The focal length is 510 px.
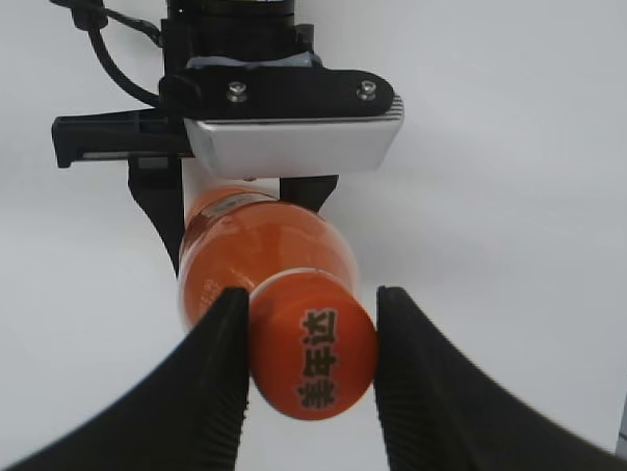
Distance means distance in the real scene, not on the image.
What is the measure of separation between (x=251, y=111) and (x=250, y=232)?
0.129 feet

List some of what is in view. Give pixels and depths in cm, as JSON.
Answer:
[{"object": "orange cap", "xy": [315, 346], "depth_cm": 10.8}]

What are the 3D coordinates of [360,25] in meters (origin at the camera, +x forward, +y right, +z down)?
(0.348, 0.032, -0.145)

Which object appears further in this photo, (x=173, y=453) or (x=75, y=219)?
(x=75, y=219)

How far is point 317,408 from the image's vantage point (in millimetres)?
110

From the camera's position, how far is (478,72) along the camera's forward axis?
0.371 metres

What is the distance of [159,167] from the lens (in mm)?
246

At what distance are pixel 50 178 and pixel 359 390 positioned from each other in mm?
274

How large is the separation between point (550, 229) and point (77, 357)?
0.353 metres

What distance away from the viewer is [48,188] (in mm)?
316

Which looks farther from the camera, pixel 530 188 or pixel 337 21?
pixel 530 188

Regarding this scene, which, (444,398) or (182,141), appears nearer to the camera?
(444,398)

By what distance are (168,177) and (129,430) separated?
0.191 meters

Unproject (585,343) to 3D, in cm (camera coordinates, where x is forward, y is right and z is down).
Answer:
(42.0, 22.3, 8.8)

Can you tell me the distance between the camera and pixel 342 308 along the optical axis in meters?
0.111

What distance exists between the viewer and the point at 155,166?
24.5 cm

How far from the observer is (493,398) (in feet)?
0.247

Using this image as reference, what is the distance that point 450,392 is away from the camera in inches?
3.03
